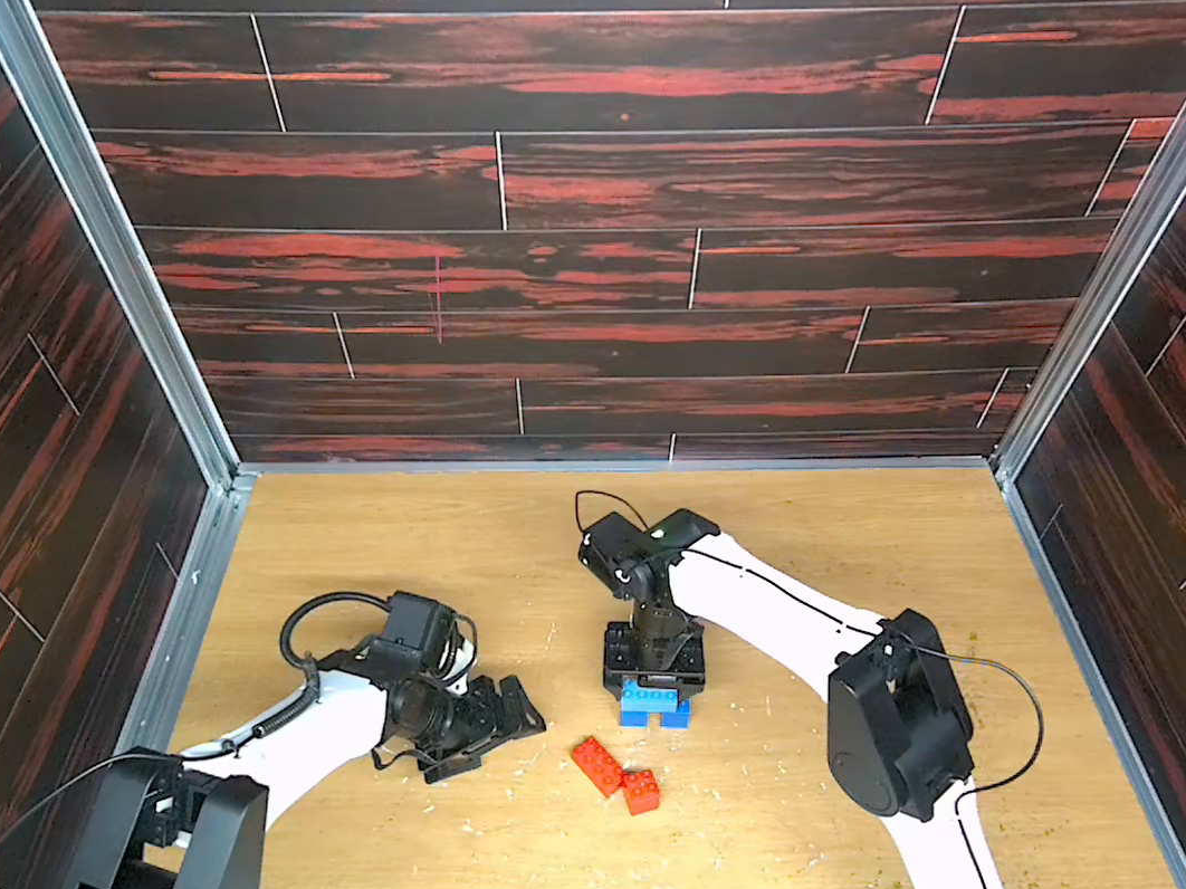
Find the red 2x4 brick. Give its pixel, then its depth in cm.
(602, 771), 91.0 cm
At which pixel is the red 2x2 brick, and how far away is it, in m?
(643, 792), 0.874 m
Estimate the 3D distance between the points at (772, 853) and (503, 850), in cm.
28.7
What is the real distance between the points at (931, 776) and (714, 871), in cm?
34.0
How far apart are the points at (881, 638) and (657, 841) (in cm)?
40.6
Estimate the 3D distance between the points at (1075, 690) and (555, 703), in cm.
63.0
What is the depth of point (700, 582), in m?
0.672
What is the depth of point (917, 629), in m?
0.584
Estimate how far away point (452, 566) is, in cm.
111.1
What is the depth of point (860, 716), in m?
0.552
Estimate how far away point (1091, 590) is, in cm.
107.0
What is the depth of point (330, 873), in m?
0.864
